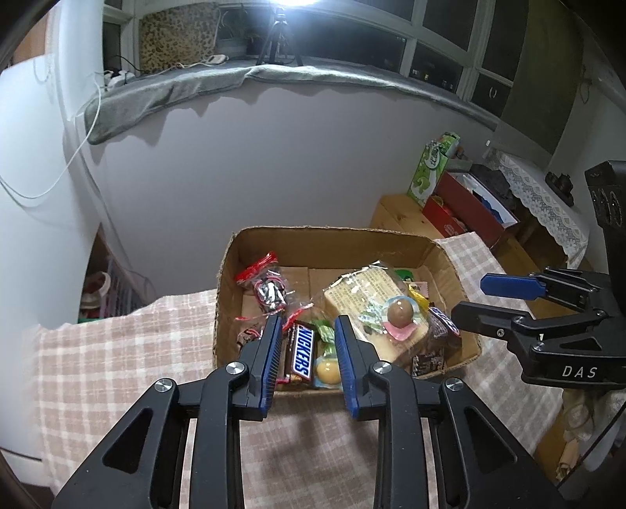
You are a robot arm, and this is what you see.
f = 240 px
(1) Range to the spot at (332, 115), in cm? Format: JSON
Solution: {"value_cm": 55.4}
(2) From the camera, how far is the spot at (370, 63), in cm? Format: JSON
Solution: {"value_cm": 104.2}
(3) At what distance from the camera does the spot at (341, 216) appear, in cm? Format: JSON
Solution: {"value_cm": 87.0}
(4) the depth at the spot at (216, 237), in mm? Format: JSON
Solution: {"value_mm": 724}
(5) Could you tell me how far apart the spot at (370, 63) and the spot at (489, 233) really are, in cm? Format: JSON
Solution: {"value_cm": 118.6}
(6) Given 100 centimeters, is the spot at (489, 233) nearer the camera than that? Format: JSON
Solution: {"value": true}
